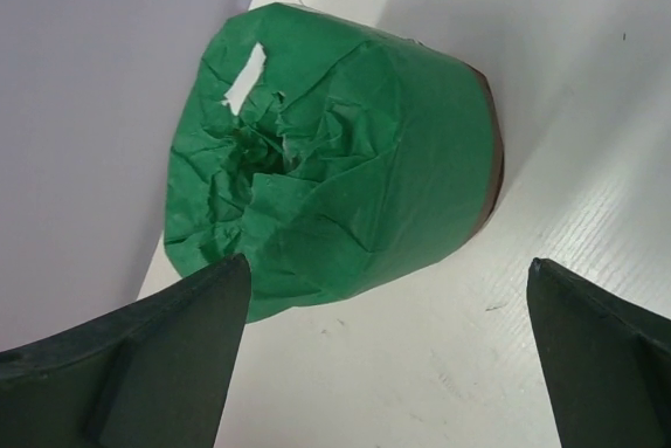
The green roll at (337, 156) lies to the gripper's left.
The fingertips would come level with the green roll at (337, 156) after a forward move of 31 millimeters.
